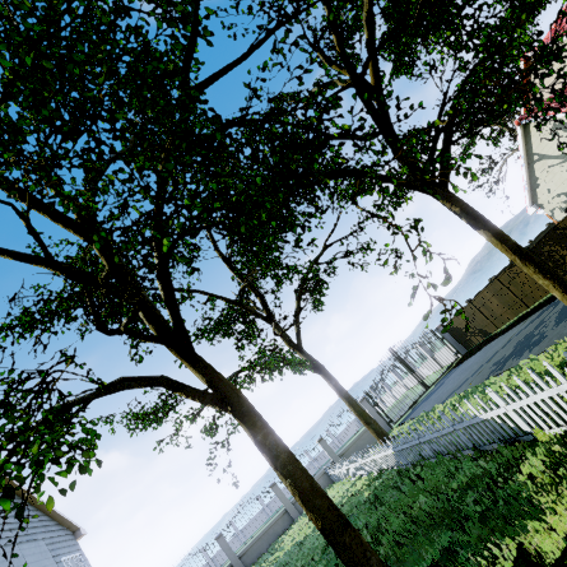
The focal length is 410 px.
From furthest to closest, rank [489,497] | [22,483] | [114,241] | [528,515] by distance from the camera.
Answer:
[114,241] → [489,497] → [528,515] → [22,483]

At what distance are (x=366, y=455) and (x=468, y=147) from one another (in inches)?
2114

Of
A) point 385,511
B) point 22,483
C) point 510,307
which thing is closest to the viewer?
point 22,483

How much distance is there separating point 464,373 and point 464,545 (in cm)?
1508

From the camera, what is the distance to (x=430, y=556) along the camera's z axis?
5785 mm

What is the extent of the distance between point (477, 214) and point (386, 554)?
251 inches

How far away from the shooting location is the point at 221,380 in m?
6.73

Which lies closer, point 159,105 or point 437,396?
point 159,105

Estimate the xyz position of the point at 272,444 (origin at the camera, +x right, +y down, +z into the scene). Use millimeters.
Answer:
(-142, 2443, 6263)

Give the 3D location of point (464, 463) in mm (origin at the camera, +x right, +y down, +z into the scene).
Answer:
(3571, 3528, 7704)

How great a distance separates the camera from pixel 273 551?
60.5 feet

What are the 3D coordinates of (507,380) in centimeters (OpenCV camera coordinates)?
(632, 272, 1088)

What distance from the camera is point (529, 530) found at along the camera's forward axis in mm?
4514

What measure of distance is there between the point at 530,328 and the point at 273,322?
1088 cm

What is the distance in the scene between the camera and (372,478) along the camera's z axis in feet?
44.4

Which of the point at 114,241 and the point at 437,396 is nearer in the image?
the point at 114,241

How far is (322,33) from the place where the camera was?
9.04 m

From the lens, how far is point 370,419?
18561mm

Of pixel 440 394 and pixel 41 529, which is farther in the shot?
pixel 440 394

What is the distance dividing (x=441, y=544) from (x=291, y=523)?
16.9m

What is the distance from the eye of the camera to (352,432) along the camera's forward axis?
160 feet

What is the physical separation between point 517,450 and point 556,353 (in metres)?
4.17

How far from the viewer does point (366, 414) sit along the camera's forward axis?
18.7 metres
